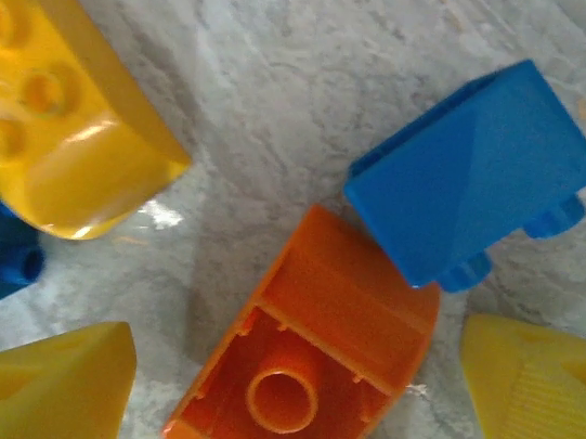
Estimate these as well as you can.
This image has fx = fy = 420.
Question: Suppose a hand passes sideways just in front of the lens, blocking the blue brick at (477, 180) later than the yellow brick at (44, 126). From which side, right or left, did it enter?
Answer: Left

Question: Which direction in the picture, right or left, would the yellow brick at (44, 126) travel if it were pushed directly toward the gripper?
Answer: Right

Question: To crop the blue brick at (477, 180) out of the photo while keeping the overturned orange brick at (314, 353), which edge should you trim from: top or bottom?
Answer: Top

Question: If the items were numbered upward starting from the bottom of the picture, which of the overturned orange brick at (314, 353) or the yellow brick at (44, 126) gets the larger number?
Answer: The yellow brick

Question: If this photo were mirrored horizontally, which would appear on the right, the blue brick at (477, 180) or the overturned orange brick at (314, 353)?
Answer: The overturned orange brick

